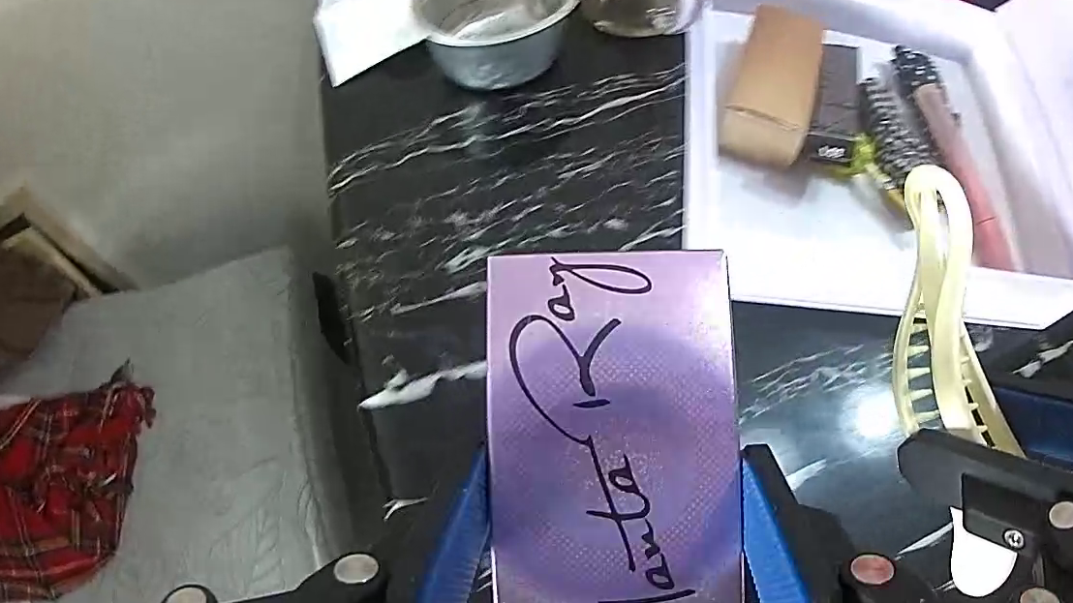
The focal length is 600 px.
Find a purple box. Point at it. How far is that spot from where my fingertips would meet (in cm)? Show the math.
Where the fingertips would meet: at (607, 454), depth ≈ 13.1 cm
Purple box: at (612, 437), depth ≈ 11.1 cm
Forward = object depth - fingertip depth = 11.1 - 13.1 = -2.0 cm
Right of the fingertips ≈ 0.1 cm
Down from the fingertips ≈ -0.9 cm
Straight-line distance = √(forward² + right² + down²) = √((-2.0)² + 0.1² + (-0.9)²) = 2.2 cm
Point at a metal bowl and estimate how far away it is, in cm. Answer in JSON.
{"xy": [489, 14], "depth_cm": 34.9}
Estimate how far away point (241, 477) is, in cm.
49.9
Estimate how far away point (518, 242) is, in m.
0.30
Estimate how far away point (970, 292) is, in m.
0.25
